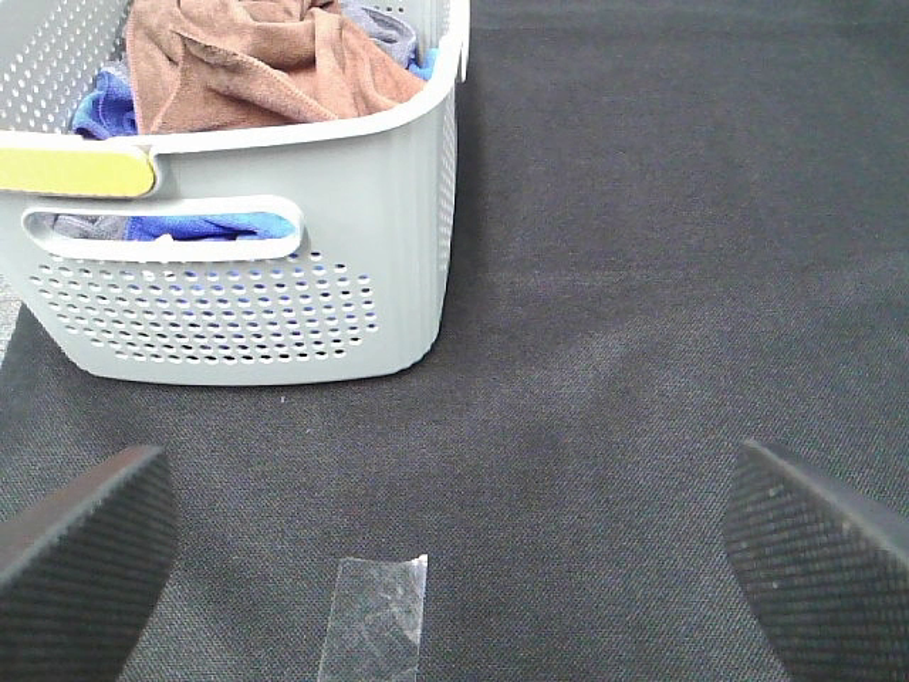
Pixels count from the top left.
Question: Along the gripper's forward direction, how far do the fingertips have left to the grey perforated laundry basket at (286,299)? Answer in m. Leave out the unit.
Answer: 0.234

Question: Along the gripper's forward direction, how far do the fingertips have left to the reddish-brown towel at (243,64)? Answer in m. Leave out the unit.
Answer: 0.357

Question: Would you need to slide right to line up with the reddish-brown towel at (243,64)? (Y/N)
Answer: N

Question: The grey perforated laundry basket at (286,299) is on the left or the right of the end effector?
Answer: left

